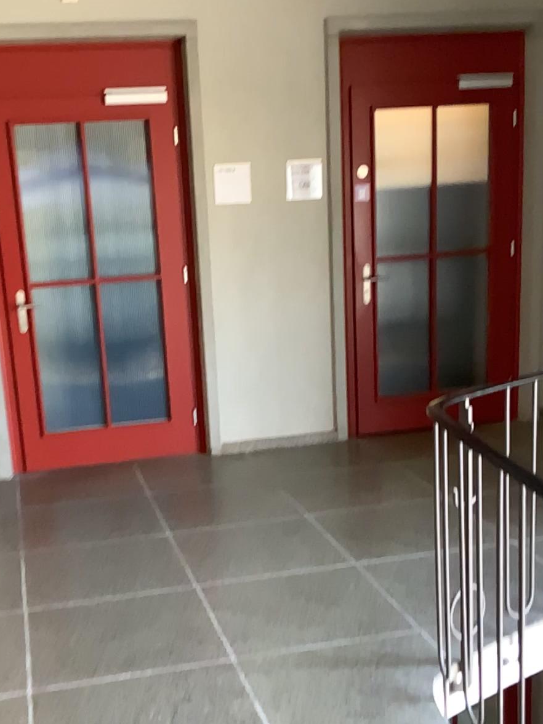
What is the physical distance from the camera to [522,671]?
91.5 inches

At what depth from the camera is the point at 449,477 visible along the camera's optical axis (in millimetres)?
2849

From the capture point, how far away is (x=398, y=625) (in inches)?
138

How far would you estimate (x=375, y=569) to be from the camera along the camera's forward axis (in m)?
4.01

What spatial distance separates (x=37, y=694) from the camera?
3.06m

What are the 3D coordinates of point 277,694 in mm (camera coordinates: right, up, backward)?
(23, -1047, -3031)

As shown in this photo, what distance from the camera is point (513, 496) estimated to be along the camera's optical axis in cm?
232

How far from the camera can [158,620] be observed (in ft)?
11.8

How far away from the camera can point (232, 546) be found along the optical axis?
430cm

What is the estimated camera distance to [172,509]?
4811 mm
